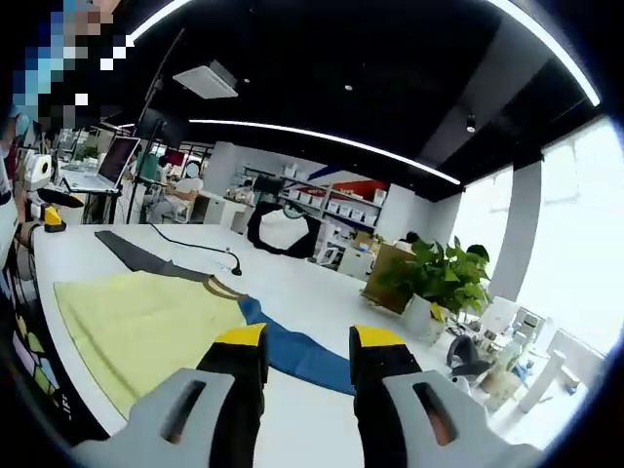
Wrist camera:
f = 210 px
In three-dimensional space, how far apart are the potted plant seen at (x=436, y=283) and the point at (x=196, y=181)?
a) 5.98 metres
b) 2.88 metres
b
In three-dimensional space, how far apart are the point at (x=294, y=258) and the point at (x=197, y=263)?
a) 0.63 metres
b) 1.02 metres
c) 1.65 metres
a
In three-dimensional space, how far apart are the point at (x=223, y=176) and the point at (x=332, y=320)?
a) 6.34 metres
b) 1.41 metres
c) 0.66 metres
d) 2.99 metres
a
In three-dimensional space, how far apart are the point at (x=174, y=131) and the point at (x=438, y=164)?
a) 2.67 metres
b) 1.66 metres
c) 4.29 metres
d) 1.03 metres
c
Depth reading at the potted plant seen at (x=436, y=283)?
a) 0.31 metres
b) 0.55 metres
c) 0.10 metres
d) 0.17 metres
b
